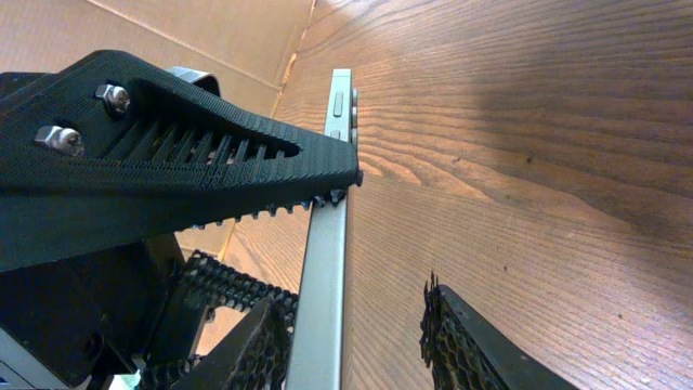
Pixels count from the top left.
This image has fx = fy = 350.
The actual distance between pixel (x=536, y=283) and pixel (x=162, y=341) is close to 7.7 inches.
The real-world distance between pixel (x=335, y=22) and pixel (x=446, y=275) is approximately 20.2 inches.
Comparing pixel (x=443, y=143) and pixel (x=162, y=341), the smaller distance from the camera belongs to pixel (x=162, y=341).
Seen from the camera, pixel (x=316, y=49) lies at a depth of 25.6 inches.
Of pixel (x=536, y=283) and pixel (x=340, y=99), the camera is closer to pixel (x=340, y=99).
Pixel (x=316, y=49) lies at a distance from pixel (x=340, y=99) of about 22.7 inches.
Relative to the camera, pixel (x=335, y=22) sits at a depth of 24.2 inches.
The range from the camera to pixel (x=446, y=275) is 10.2 inches.
